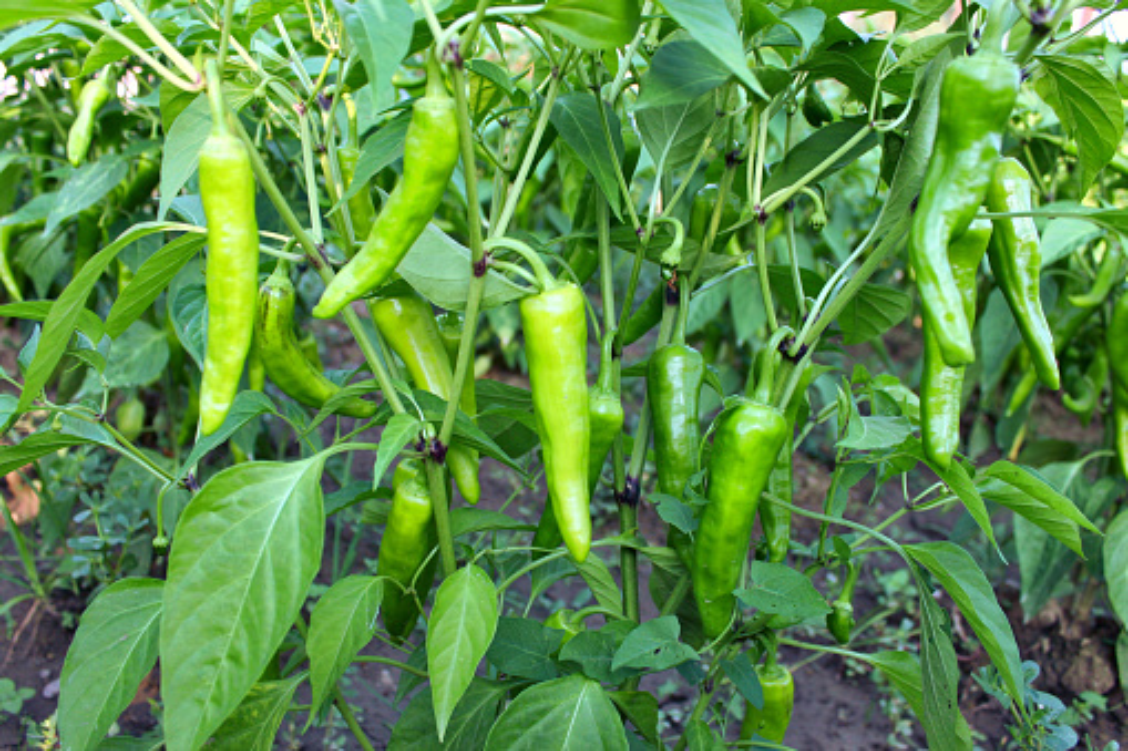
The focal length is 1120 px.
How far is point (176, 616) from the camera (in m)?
0.41
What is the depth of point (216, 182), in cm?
39.0
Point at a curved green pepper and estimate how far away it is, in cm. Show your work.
Position in the image: (958, 187)
Opposite edges: (945, 359), (980, 54)
Span in the image = sqrt((980 - 945)^2 + (359 - 54)^2) = 307 px
Physical span: about 11.2 cm
Distance = focal length * physical span / span in the image = 1120 * 11.2 / 307 = 40.9 cm
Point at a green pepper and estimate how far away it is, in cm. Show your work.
Position in the image: (229, 260)
Opposite edges: (211, 65), (211, 433)
Span in the image = 433 - 65 = 368 px
Physical span: about 13.4 cm
Distance = focal length * physical span / span in the image = 1120 * 13.4 / 368 = 40.8 cm
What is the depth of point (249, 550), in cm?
42.3
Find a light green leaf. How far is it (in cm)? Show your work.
Position in the image: (459, 636)
Opposite edges: (439, 738), (475, 566)
Span in the image = sqrt((475 - 439)^2 + (738 - 566)^2) = 176 px
Physical span: about 7.2 cm
Distance = focal length * physical span / span in the image = 1120 * 7.2 / 176 = 45.8 cm
